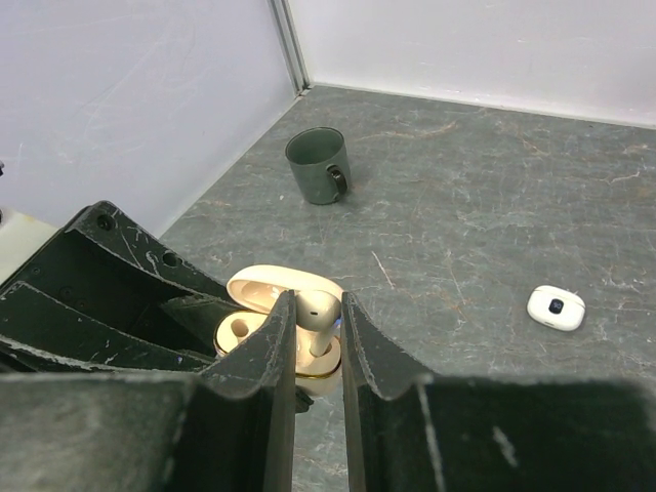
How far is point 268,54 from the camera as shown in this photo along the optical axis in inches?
33.30

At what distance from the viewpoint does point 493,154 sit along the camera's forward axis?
2.059 ft

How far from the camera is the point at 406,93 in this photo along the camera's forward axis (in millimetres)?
793

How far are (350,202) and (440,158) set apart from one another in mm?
166

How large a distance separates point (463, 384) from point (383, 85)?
0.873 meters

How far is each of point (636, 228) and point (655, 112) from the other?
242mm

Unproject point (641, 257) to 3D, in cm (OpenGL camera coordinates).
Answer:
(36.8, -1.3, -46.3)

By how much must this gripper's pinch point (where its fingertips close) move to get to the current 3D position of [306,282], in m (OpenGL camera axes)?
(-0.006, 0.007, -0.011)

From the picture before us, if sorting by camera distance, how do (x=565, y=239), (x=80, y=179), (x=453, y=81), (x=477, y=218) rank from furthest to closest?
1. (x=453, y=81)
2. (x=80, y=179)
3. (x=477, y=218)
4. (x=565, y=239)

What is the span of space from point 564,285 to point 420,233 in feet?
0.609

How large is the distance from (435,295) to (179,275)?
1.212ft

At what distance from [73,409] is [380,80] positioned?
0.884 metres

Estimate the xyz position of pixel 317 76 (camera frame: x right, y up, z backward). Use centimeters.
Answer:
(-2.0, 39.2, -91.9)

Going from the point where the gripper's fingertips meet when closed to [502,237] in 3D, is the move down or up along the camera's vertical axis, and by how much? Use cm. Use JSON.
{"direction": "up", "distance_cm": 3.3}

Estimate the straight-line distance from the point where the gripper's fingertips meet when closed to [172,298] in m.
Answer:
0.081

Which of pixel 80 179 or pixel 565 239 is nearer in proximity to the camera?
pixel 565 239

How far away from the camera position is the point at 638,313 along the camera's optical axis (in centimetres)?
42.4

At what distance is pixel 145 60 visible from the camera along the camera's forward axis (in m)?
0.639

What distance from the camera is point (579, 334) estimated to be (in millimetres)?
423

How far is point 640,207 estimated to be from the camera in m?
0.507

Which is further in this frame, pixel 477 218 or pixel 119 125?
pixel 119 125

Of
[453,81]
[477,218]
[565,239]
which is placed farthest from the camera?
[453,81]

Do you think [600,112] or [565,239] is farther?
[600,112]

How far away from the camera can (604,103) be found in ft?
2.066

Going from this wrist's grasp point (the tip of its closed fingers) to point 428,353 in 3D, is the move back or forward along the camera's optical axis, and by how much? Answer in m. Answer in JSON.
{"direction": "forward", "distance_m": 0.298}

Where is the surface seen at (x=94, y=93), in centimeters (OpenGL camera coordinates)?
(-34.5, 22.9, -59.2)

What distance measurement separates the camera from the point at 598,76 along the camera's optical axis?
609 mm
